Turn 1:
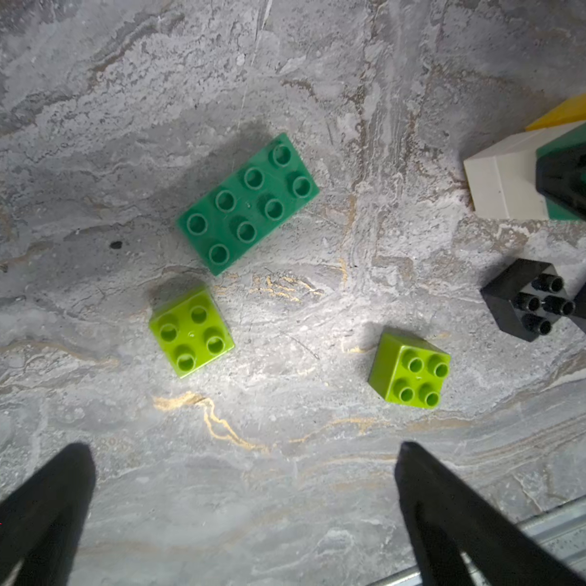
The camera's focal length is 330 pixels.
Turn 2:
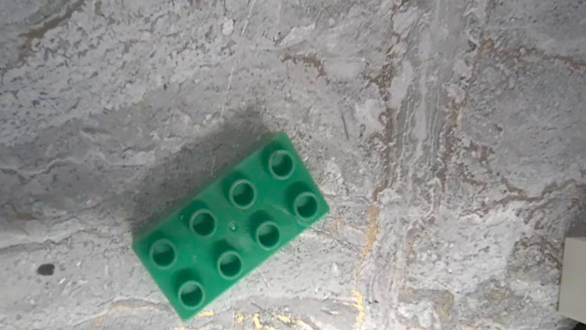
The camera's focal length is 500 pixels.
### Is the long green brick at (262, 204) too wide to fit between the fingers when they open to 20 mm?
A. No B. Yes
B. Yes

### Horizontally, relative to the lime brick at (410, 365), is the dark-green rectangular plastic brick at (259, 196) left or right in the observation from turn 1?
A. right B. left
B. left

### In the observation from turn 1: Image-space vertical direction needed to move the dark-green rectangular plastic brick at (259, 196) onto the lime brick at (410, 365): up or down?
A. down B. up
A. down

